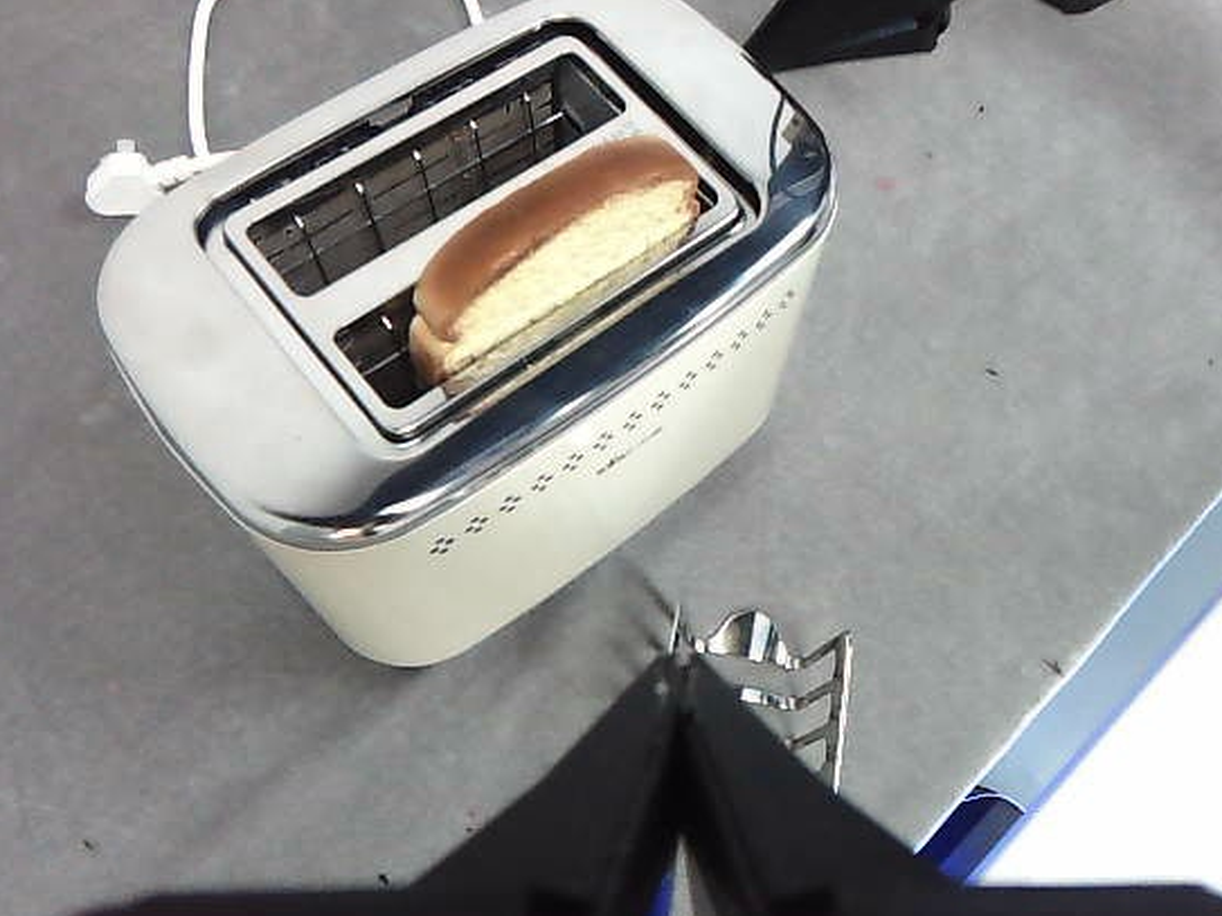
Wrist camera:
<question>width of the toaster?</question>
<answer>24.9 cm</answer>
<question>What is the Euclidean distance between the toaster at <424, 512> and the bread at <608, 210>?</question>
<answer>11.0 cm</answer>
